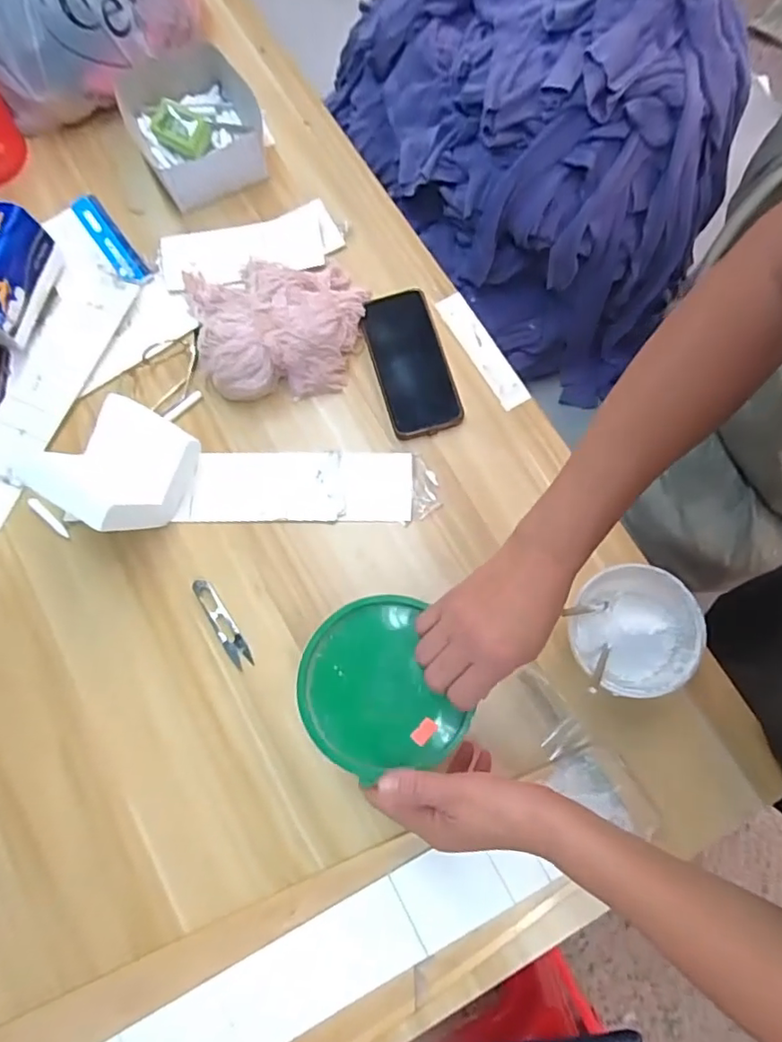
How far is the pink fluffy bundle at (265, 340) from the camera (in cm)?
60.8
